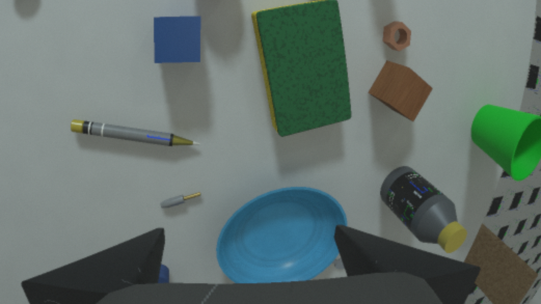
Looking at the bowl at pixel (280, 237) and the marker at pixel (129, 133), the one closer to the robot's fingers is the marker.
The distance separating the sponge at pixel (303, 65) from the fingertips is 7.3 inches.
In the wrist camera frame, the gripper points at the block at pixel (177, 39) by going up.
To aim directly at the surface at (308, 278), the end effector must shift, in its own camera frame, down.
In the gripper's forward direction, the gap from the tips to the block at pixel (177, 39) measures 5.8 inches.
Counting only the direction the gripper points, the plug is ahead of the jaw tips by 7.3 inches.
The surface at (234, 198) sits 8.7 inches from the gripper's fingertips.
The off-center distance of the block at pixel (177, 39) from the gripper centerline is 1.8 inches left.
